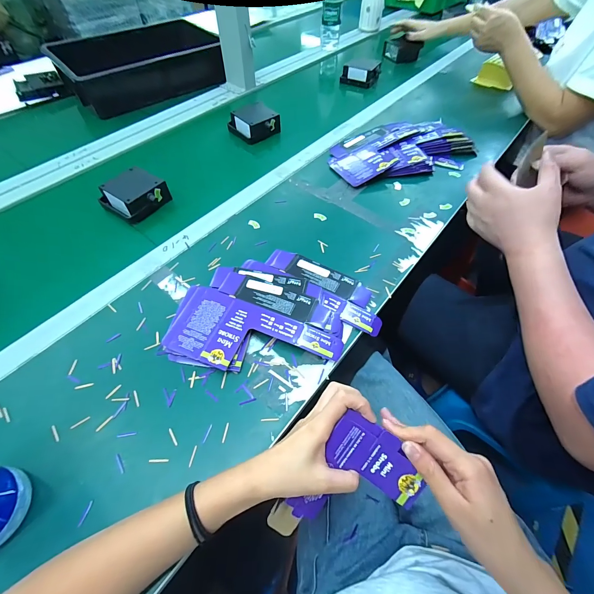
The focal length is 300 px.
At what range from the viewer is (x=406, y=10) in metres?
1.19

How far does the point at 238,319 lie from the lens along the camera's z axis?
39.0 centimetres

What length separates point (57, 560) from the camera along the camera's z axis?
231mm

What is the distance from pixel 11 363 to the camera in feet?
1.22

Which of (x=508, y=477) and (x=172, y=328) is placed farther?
(x=508, y=477)

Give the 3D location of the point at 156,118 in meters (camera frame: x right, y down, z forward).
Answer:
(-0.341, -0.433, 0.724)

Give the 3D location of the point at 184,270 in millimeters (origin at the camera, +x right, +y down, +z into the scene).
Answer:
(-172, -41, 457)

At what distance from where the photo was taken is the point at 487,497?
232mm

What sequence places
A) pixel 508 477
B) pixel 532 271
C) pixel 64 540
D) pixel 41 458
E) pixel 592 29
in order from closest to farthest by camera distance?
1. pixel 64 540
2. pixel 41 458
3. pixel 532 271
4. pixel 592 29
5. pixel 508 477

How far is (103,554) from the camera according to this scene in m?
0.23

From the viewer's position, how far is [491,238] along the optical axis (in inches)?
17.56

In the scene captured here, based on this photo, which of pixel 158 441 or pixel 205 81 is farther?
pixel 205 81

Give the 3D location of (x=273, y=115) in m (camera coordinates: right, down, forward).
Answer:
(-0.054, -0.407, 0.670)

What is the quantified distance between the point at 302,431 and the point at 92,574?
187 mm

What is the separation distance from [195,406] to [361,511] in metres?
0.27

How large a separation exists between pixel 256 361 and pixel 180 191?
1.475ft

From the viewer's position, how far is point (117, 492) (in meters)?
0.30

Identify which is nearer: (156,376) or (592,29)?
(156,376)

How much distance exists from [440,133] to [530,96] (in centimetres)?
27.7

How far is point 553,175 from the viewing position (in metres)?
0.40

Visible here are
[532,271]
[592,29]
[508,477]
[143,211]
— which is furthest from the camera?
[508,477]

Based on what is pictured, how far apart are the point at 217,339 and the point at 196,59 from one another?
2.581 feet

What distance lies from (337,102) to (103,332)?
3.664 ft
